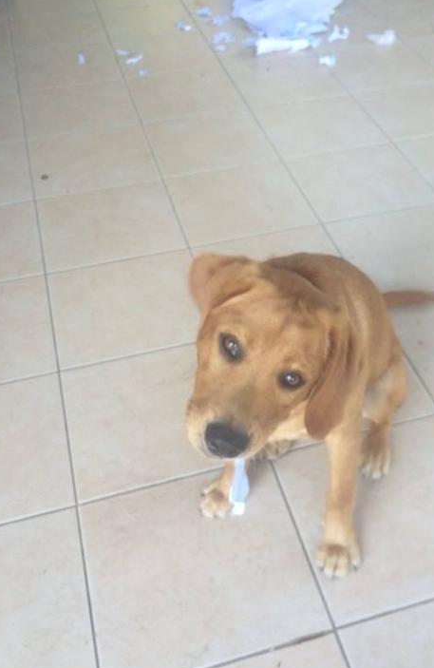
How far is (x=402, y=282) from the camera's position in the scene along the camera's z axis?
2.29 m

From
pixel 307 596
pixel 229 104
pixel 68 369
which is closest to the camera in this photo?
pixel 307 596

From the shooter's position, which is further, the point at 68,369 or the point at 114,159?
the point at 114,159

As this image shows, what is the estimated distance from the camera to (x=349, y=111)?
10.0 ft

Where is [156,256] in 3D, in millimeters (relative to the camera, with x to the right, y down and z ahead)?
(-199, -256, 2389)

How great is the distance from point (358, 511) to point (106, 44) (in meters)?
2.81

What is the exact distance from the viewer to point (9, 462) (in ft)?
6.00

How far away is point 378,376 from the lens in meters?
1.64

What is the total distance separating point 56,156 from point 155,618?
1.93 m

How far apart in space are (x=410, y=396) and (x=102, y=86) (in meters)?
2.14

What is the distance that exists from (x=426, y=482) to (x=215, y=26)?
2.82 metres

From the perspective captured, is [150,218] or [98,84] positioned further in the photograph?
[98,84]

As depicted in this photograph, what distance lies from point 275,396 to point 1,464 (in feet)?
2.88

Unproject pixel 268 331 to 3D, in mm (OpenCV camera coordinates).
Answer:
(85, -5, 1215)

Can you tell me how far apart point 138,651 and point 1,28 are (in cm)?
333

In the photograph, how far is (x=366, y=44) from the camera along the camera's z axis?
351 centimetres

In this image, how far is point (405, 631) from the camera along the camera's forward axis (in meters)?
1.50

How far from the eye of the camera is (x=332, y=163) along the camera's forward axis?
2770mm

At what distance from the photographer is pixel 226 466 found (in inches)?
66.1

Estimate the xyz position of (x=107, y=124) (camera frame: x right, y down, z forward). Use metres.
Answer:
(-0.46, -0.89, 3.05)

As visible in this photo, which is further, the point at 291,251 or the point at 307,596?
the point at 291,251

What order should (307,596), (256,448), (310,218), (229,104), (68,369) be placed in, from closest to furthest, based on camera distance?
(256,448) < (307,596) < (68,369) < (310,218) < (229,104)

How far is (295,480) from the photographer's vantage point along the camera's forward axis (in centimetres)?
177
